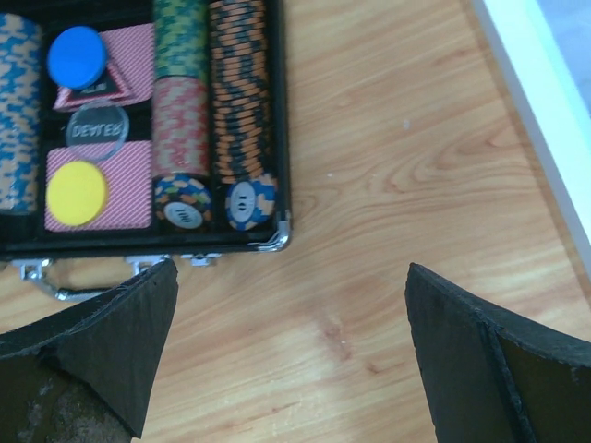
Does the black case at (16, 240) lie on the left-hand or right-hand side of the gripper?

Left

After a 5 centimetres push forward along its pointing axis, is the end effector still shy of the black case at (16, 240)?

Yes

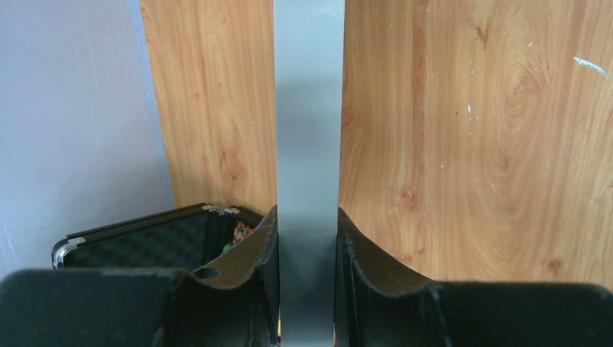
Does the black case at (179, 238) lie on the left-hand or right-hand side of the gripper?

Left

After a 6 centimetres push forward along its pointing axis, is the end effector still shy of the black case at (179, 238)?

Yes

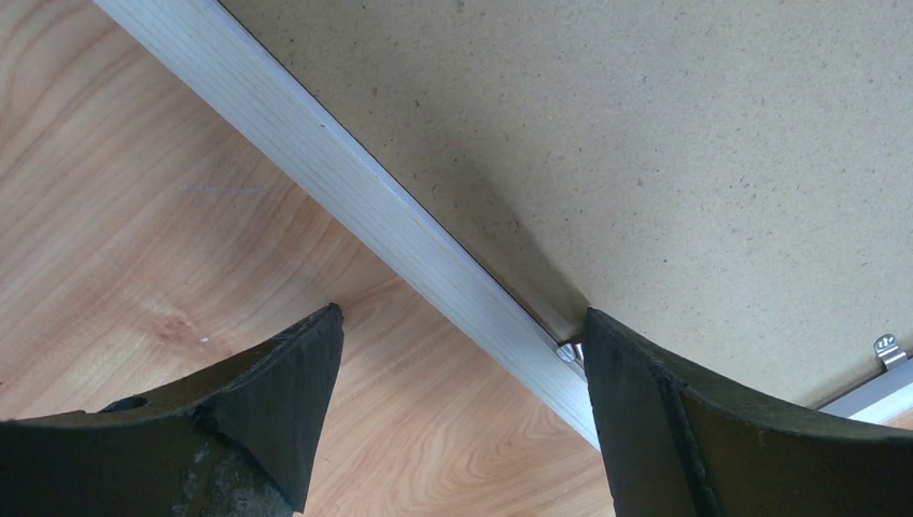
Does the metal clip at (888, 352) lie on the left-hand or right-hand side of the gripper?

Right

